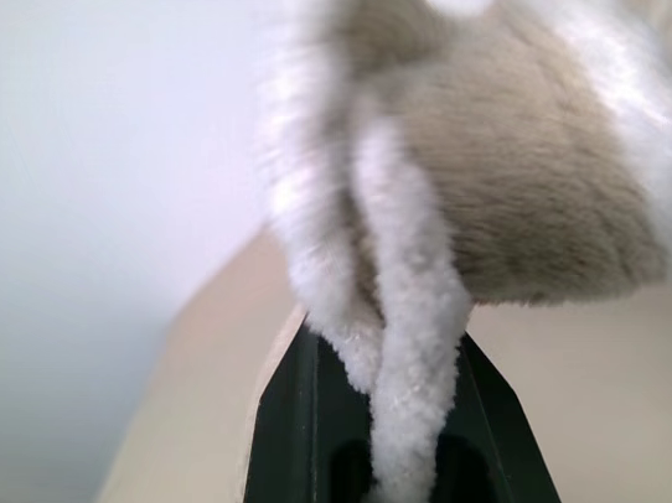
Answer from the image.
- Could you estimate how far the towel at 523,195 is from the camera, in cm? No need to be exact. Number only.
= 7
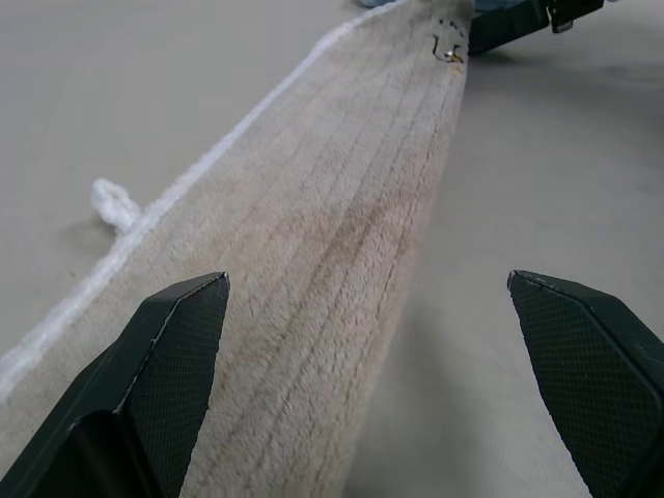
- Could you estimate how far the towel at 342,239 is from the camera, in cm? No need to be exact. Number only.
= 15
